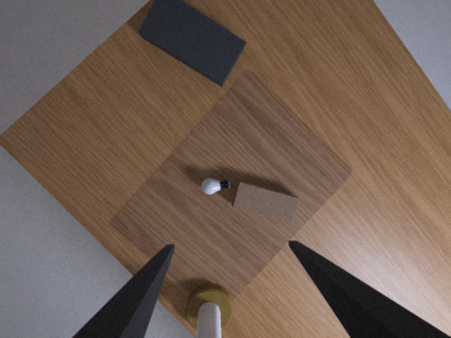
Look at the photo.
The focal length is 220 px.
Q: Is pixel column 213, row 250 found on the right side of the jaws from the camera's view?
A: no
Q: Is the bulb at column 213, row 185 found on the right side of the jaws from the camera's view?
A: no
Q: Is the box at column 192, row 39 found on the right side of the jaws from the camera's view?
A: no
